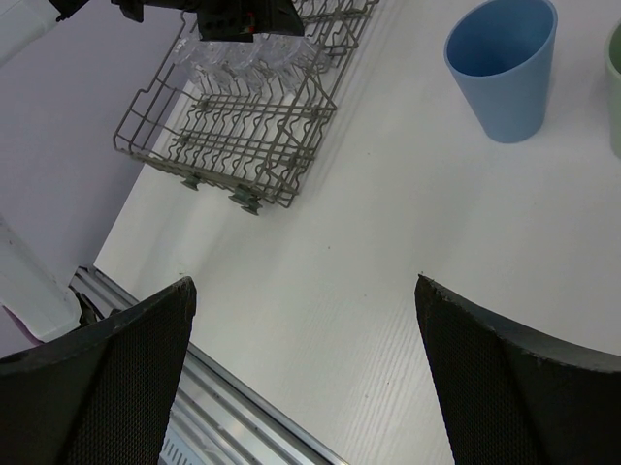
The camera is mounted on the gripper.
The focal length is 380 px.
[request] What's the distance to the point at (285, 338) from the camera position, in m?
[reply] I'd say 0.480 m.
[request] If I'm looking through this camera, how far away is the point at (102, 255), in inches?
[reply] The camera is 31.2 in from the point at (102, 255).
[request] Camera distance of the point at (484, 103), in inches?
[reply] About 13.7 in.
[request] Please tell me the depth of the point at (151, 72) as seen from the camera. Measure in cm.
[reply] 83.5 cm.
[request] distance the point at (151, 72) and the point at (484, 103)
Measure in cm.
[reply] Just about 74.5 cm.
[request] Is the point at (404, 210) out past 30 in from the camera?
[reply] No.
